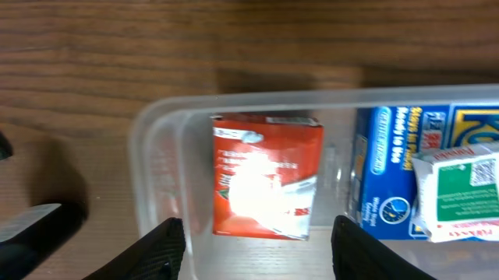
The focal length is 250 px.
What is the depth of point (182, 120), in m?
0.198
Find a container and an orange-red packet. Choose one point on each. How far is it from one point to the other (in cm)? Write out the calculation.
Container: at (170, 138), depth ≈ 20.2 cm
Orange-red packet: at (267, 146), depth ≈ 15.8 cm
Gap across the image ≈ 7.5 cm
Depth gap = 20.2 - 15.8 = 4.4 cm
Total distance = √(gap across the image² + depth gap²) = √(7.5² + 4.4²) = 8.7 cm
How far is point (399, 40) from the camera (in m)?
0.175
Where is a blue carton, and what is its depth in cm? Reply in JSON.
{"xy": [401, 131], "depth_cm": 16.1}
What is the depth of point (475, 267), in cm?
21.4
